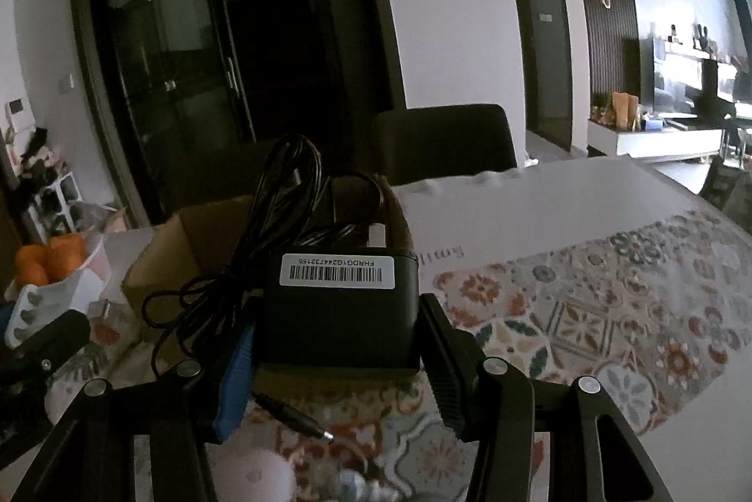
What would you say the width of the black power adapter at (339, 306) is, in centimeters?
4.7 cm.
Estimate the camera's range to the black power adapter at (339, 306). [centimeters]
9.8 cm.
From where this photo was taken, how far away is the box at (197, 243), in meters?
0.356 m.
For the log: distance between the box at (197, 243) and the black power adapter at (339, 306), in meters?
0.304 m.
